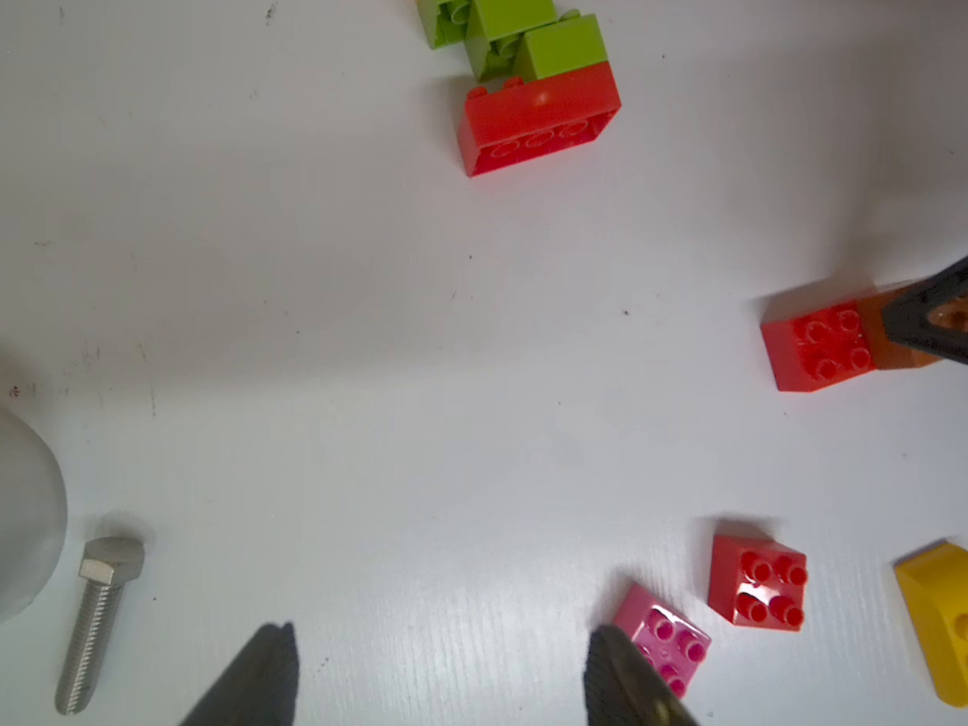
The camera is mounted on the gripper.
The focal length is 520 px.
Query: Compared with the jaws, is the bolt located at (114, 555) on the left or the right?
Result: left
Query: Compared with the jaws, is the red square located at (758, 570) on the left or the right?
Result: right
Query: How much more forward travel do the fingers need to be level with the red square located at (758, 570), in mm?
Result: 100
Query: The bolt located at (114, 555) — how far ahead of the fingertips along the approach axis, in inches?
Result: 3.7
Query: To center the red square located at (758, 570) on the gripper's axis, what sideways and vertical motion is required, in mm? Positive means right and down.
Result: (137, 91)
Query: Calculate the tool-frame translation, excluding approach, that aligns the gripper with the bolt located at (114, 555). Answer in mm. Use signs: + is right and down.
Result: (-134, 75)
